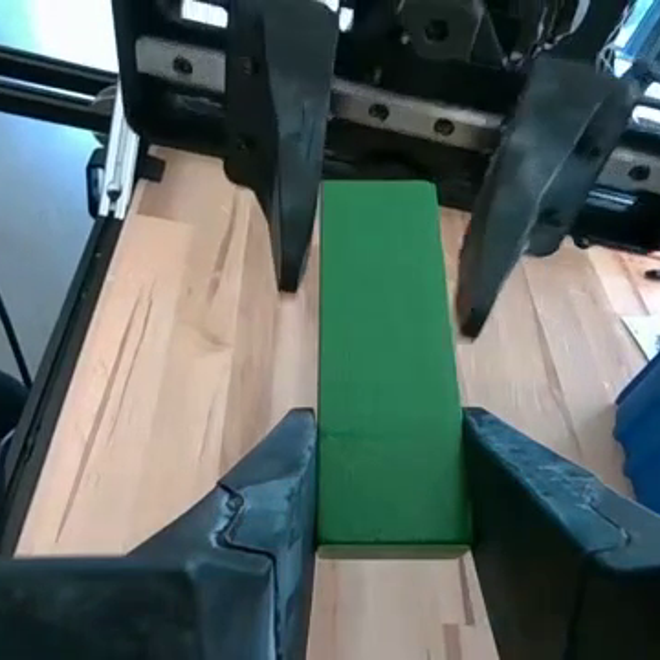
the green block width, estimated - 0.02 m
